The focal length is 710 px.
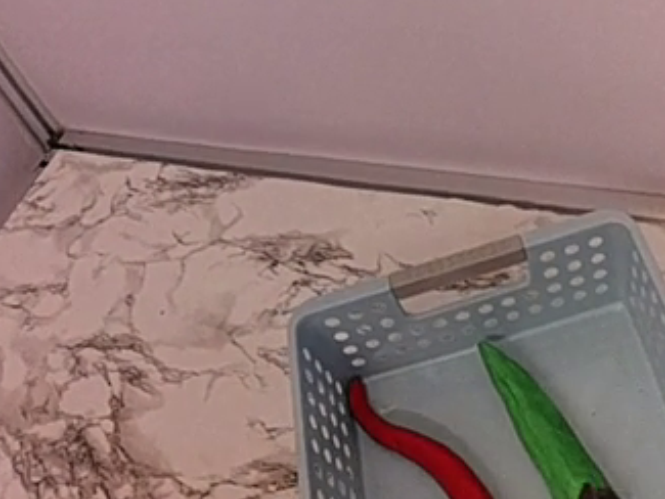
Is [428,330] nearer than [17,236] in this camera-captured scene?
Yes

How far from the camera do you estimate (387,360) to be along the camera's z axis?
1.493 ft

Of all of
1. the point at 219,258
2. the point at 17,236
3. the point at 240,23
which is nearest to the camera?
the point at 240,23

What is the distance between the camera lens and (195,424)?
0.497 metres

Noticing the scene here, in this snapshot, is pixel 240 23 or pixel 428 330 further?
pixel 240 23

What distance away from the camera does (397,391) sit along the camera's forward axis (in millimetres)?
454

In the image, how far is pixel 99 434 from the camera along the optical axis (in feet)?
1.713

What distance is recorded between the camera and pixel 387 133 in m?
0.571

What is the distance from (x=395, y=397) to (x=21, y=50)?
59.1cm

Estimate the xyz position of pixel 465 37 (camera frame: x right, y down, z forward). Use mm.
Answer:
(88, -141, 450)

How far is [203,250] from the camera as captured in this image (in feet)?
1.972

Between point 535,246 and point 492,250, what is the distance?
0.081 ft

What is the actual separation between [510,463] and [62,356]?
15.30 inches

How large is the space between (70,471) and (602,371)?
1.295 feet

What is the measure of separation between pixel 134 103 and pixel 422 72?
355 millimetres

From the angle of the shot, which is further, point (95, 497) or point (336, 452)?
point (95, 497)

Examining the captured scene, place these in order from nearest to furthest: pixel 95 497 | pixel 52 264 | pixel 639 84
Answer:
pixel 639 84
pixel 95 497
pixel 52 264

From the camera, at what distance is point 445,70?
48.5 centimetres

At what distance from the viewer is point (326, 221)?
0.573m

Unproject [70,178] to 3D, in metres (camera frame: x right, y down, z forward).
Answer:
(-0.291, -0.073, 0.745)

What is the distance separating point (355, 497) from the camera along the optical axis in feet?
1.309

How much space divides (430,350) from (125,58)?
16.50 inches

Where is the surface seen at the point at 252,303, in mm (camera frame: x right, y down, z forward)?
(-62, 42, 547)
